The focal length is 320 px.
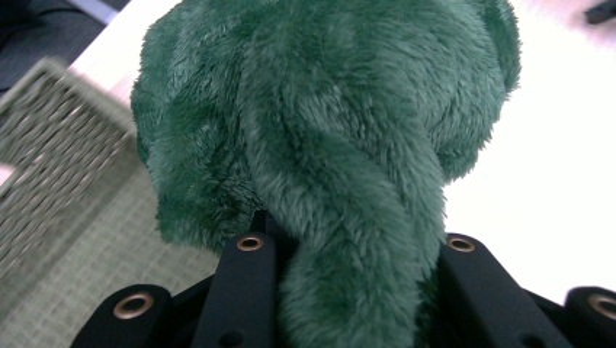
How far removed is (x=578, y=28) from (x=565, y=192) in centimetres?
17.5

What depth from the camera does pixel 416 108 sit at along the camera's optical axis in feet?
0.253

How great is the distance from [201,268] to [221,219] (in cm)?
21.2

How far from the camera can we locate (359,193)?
0.225 feet

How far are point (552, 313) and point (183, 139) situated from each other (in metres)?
0.101

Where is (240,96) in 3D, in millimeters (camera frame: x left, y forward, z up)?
(18, 86, 21)

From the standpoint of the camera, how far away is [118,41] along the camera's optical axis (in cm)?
37.5

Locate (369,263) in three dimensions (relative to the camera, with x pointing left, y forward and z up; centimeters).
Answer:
(-1.2, 6.3, -1.8)

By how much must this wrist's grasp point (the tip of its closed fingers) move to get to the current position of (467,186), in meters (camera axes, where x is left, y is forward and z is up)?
(-0.135, 0.173, -0.004)

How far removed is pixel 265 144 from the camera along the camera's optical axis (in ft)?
0.259

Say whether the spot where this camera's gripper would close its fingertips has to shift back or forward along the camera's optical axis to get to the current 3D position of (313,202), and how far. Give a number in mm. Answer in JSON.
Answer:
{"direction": "back", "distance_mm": 41}

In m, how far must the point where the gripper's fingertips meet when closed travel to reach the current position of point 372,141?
0.043

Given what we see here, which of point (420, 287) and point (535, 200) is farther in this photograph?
point (535, 200)

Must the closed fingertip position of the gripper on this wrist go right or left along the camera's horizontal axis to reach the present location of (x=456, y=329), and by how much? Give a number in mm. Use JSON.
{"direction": "right", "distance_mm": 20}

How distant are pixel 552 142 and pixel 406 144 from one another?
29.8 cm

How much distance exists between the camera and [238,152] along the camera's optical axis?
0.300 feet

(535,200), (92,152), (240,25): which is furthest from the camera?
(92,152)

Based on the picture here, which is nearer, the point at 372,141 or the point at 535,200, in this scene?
the point at 372,141

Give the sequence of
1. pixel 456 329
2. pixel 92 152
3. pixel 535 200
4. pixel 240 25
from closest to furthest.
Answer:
pixel 456 329
pixel 240 25
pixel 535 200
pixel 92 152

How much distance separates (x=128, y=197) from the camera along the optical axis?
1.028 ft

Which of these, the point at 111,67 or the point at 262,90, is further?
the point at 111,67

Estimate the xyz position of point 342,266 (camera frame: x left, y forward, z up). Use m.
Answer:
(-0.007, 0.065, -0.019)

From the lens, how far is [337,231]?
2.69 inches

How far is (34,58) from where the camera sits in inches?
48.49

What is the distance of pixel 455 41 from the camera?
8.4 centimetres
